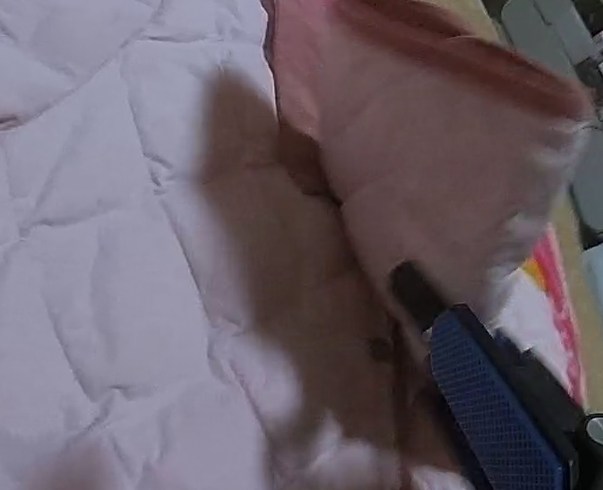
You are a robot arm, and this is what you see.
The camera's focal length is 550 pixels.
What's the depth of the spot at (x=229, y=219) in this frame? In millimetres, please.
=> 265 millimetres
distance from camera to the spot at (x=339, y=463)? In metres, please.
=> 0.257 metres
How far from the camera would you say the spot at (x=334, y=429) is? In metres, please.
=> 0.263 metres
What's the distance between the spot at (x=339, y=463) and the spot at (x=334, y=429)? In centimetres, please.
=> 1.8 centimetres
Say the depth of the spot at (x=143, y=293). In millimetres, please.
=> 210 millimetres
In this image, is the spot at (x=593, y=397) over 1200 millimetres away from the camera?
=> No
